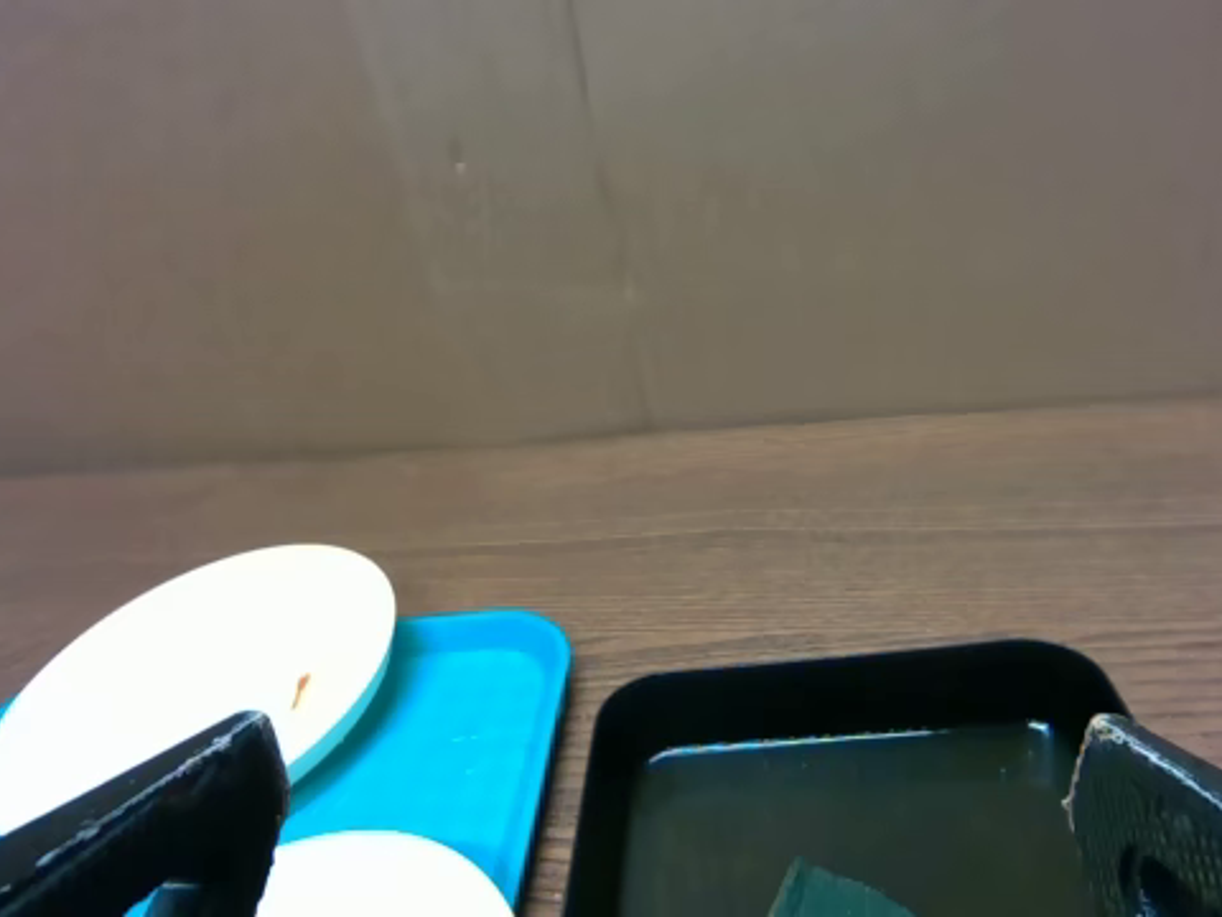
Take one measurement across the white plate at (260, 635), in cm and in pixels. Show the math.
Physical size ≈ 18.5 cm
Edge pixels: (6, 713), (387, 645)
Size in the image = √((387 - 6)² + (713 - 645)²) = 387 px
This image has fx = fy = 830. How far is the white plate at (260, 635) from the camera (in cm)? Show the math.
Distance from the camera = focal length × physical size / size in the image = 830 × 18.5 / 387 = 39.7 cm
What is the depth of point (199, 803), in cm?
7.8
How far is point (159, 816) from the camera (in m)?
0.073
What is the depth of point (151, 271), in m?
0.675
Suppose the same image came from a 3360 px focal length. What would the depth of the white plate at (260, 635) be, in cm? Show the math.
Distance from the camera = focal length × physical size / size in the image = 3360 × 18.5 / 387 = 160.6 cm
